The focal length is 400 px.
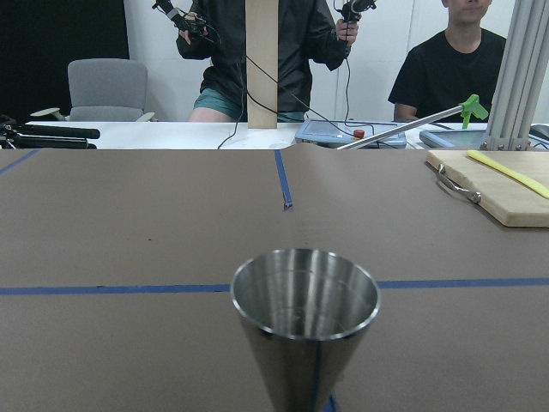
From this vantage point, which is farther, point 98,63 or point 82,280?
point 98,63

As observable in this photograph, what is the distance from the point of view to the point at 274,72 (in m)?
1.222

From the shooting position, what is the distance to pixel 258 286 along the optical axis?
0.145 meters

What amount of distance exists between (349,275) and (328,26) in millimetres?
1582

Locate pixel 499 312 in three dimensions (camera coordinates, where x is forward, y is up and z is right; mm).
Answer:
(302, -79, 170)

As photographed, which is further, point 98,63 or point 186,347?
point 98,63

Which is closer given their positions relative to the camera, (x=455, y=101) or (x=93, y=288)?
(x=93, y=288)

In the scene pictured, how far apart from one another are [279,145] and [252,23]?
376 millimetres

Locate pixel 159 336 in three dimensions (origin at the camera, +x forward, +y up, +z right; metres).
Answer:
(0.273, -0.088, -0.079)

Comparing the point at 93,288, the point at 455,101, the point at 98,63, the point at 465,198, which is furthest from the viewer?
the point at 98,63

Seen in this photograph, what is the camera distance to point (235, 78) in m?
1.520

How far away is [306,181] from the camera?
0.552 meters

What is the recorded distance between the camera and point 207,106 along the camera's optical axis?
149.2 centimetres

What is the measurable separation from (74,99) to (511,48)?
85.94 inches

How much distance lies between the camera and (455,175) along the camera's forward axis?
1.789 feet

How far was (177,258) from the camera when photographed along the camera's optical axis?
1.195 feet

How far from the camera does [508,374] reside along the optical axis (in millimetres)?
247

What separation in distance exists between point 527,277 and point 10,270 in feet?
1.465

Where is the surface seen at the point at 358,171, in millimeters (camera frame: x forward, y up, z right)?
(593, 55, 123)

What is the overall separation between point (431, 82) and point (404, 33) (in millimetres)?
972

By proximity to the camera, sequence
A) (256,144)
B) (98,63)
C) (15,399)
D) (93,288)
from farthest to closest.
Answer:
(98,63), (256,144), (93,288), (15,399)

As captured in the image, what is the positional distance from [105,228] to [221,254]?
0.448 feet

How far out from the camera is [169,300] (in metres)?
0.309
